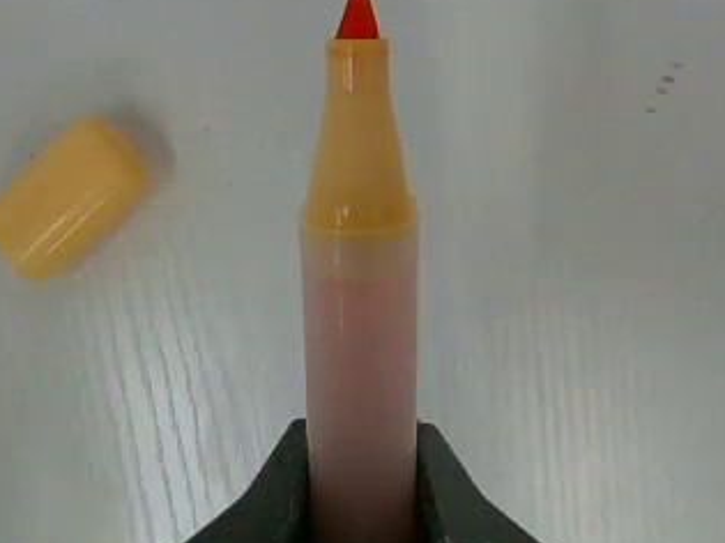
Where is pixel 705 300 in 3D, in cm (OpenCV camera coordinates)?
(8.7, 0.7, 22.6)

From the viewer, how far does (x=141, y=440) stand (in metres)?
0.241

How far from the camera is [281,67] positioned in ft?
0.763

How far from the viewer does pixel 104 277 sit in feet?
0.785

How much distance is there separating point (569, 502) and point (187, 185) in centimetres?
13.0

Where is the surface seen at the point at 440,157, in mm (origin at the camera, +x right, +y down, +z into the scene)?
(20, -29, 230)

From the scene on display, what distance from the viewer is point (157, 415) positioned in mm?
240

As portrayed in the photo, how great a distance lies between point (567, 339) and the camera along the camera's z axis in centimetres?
23.0

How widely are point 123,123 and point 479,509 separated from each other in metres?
0.166

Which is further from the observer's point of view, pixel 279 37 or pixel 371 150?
pixel 279 37

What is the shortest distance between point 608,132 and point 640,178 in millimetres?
14

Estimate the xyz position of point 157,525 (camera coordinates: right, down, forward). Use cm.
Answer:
(-5.6, 6.9, 24.1)

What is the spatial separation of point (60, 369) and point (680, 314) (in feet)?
0.535

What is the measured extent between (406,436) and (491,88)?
0.136 m

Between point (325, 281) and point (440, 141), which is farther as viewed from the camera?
point (440, 141)

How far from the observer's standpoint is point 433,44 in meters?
0.229

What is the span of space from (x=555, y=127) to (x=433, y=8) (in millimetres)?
43

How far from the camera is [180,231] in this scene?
0.777ft

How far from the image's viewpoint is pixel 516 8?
8.93 inches

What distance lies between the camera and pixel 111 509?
0.795 feet
